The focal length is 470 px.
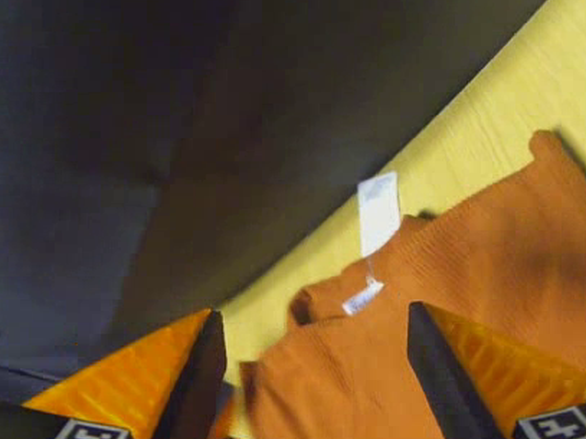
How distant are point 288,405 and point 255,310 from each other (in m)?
0.165

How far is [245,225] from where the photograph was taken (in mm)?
391

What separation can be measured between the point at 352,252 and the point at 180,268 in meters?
0.162

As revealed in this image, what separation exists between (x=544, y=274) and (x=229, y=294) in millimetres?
458

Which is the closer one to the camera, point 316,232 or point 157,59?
point 157,59

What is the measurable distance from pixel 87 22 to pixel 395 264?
260 mm

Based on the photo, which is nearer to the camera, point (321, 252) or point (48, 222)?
point (48, 222)

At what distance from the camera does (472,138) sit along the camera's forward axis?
301 mm

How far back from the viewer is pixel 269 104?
0.787ft

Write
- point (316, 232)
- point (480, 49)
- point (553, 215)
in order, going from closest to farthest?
point (553, 215), point (480, 49), point (316, 232)

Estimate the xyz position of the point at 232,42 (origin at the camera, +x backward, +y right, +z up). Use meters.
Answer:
(-0.188, -0.027, 0.087)

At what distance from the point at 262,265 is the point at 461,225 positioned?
11.68 inches

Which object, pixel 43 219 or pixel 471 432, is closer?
pixel 471 432

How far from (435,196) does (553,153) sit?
0.114 meters

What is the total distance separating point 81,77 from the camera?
0.181m

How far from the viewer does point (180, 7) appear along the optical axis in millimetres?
161

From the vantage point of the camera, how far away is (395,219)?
1.194 ft

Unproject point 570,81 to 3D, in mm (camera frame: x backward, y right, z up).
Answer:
(-229, 167, 85)

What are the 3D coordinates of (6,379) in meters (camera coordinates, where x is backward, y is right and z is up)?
(-0.790, -0.588, -0.423)

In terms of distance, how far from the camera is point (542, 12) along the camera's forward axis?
9.61 inches

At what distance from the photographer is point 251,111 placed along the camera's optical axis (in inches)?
9.46

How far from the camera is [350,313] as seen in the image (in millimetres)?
386

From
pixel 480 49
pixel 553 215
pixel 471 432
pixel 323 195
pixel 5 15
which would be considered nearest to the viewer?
pixel 471 432
